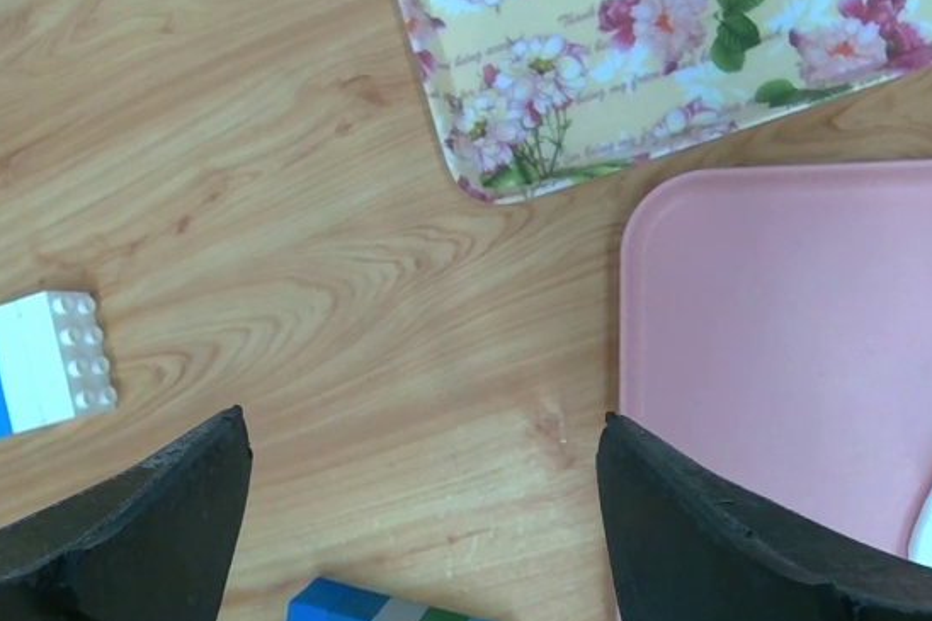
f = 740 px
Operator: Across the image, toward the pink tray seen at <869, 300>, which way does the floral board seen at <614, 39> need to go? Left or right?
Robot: right
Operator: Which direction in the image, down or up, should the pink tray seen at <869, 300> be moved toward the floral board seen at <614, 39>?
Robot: up
